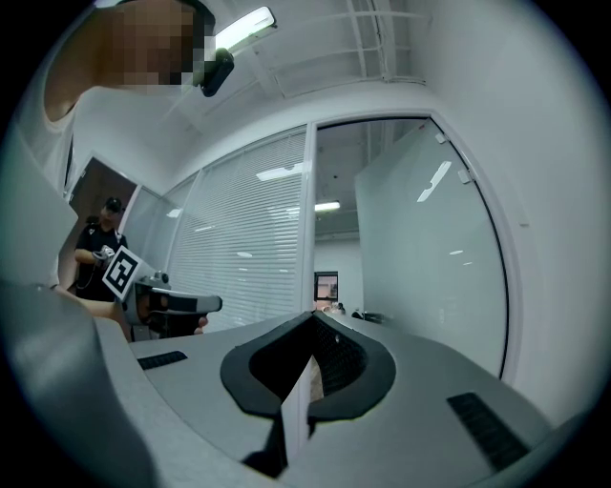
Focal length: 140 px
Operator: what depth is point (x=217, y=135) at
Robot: 1.347 m
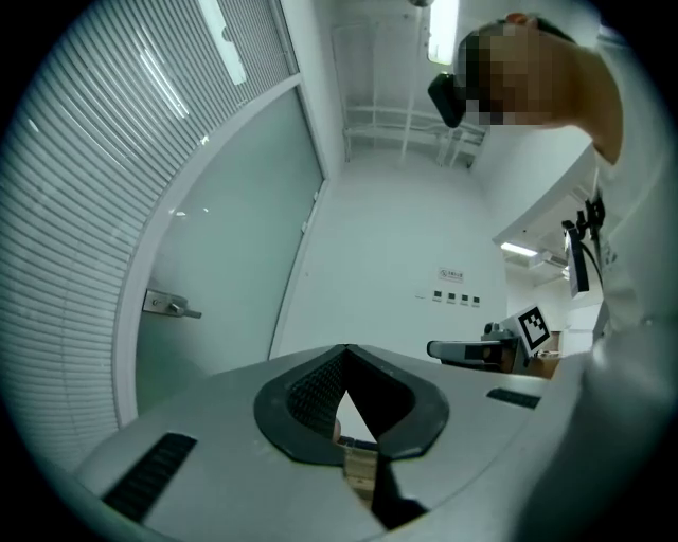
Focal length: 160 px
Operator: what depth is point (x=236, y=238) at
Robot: 0.654 m
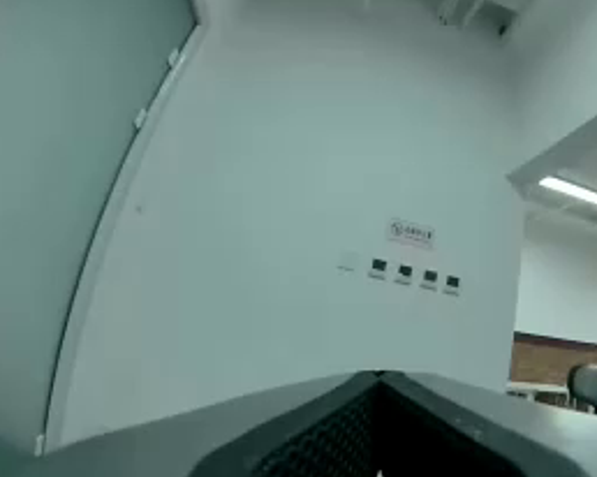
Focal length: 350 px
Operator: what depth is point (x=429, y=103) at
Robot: 1.897 m
